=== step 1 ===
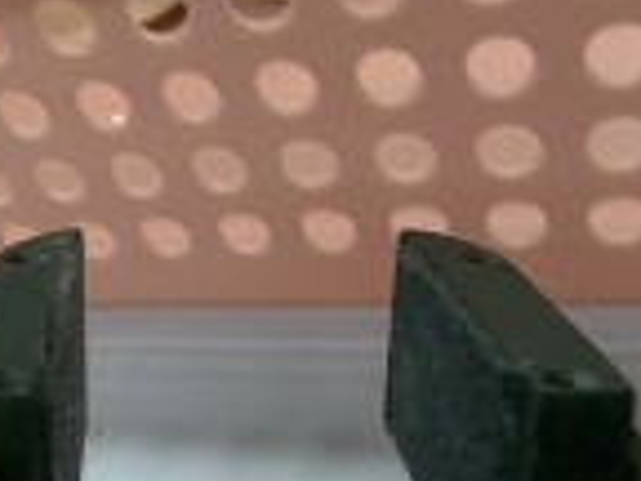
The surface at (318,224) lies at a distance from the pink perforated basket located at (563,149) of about 0.04 m.
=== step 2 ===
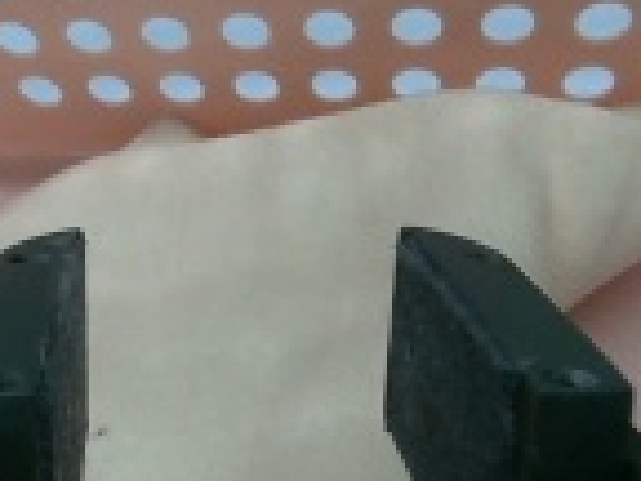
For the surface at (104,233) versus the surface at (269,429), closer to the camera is the surface at (269,429).
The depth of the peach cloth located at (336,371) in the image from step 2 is 0.14 m.
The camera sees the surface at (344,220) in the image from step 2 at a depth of 0.16 m.
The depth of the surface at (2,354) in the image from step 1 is 0.08 m.
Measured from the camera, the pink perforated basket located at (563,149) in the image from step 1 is 0.15 m away.
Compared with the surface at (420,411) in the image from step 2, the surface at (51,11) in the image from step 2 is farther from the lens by 0.07 m.
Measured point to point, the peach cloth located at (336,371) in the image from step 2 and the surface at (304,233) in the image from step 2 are 0.03 m apart.
